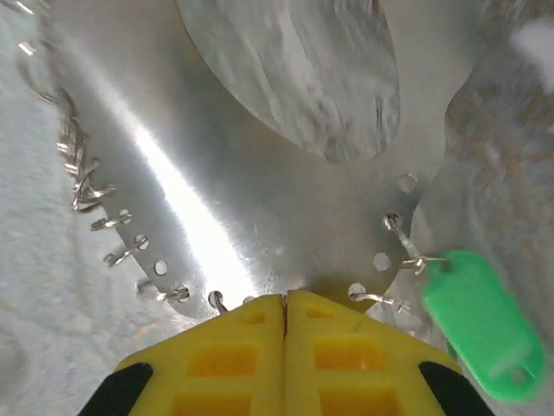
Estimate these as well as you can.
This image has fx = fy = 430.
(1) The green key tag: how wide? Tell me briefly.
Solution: Somewhere near 0.022 metres.
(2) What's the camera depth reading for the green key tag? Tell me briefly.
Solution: Close to 0.123 metres.
